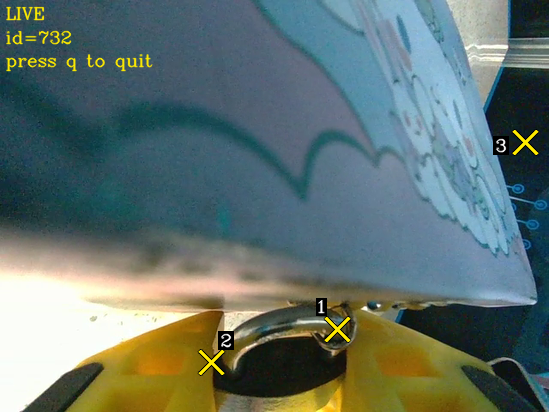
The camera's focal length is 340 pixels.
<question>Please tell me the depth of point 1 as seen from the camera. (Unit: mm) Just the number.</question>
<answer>66</answer>
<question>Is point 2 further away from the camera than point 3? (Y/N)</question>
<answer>N</answer>
